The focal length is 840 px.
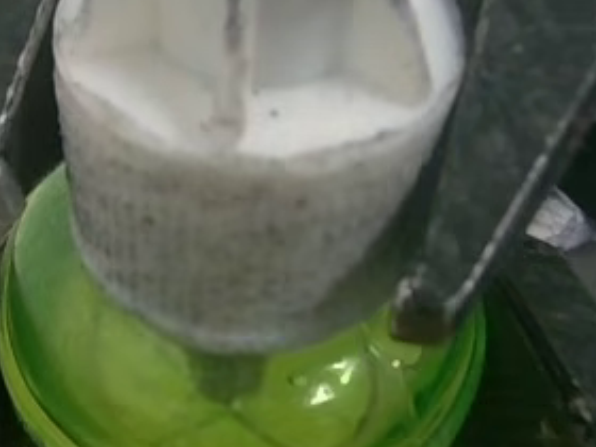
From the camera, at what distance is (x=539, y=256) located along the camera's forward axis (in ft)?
0.252

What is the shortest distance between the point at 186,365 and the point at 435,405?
0.021 meters

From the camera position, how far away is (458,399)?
0.232ft

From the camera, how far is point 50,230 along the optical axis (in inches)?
2.62

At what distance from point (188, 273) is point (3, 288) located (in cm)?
2.3

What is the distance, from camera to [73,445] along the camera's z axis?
0.211ft

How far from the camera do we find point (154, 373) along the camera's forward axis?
61mm

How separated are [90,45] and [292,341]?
0.079 feet

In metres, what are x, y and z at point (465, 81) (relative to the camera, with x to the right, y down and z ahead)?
(0.012, -0.011, 0.065)

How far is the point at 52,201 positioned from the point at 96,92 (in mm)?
20

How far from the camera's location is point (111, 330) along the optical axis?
0.202 ft

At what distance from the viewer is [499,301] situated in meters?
0.074

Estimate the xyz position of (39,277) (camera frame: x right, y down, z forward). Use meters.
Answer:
(-0.020, 0.004, 0.065)

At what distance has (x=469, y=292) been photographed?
0.220 ft

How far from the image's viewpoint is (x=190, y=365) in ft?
0.198

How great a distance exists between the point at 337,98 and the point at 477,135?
0.017m

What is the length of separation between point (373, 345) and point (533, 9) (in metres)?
0.027

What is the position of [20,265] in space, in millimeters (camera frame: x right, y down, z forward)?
(-23, 3, 67)
